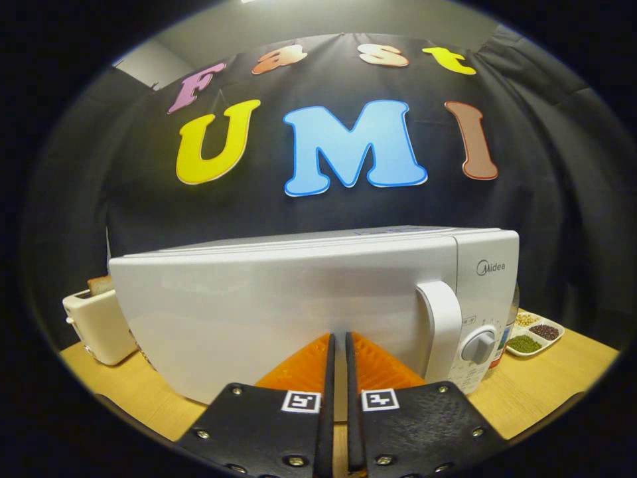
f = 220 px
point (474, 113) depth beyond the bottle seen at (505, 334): 274 mm
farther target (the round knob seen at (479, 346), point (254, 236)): Point (254, 236)
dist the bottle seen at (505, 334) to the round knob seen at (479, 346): 93 mm
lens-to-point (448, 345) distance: 105 mm
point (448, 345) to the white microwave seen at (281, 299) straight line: 118 mm
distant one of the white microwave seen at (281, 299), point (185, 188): Point (185, 188)
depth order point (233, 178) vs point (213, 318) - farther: Point (233, 178)
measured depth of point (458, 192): 461 mm
